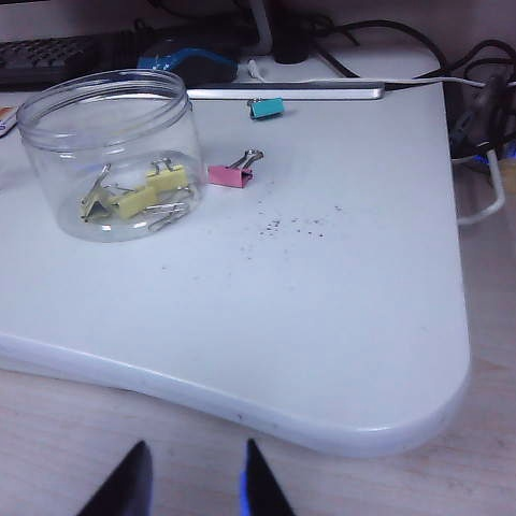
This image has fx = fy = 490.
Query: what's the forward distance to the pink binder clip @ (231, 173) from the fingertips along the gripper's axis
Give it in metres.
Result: The pink binder clip @ (231, 173): 0.238 metres.
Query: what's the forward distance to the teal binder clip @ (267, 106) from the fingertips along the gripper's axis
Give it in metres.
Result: The teal binder clip @ (267, 106): 0.342 metres.
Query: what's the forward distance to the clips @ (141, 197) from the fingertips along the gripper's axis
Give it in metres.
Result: The clips @ (141, 197): 0.191 metres.
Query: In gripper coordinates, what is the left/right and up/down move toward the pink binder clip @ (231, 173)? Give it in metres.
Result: It's 0.005 metres to the left and 0.039 metres down in the gripper's frame.
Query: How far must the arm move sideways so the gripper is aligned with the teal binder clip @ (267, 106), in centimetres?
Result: Roughly 1.9 centimetres to the right.
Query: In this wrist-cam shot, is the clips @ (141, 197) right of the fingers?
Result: no
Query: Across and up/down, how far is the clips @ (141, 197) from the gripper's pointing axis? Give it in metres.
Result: The sideways and vertical offset from the gripper's axis to the clips @ (141, 197) is 0.054 metres to the left and 0.035 metres down.
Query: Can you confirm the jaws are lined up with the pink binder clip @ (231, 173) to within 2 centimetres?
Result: no
